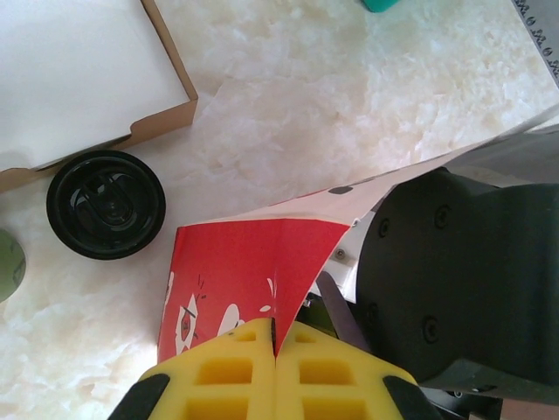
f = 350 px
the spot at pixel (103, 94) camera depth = 0.29 metres
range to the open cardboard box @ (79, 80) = 0.29 metres
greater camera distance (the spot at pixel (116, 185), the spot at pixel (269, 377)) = the spot at pixel (116, 185)
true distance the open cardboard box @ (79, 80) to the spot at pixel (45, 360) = 0.24 metres
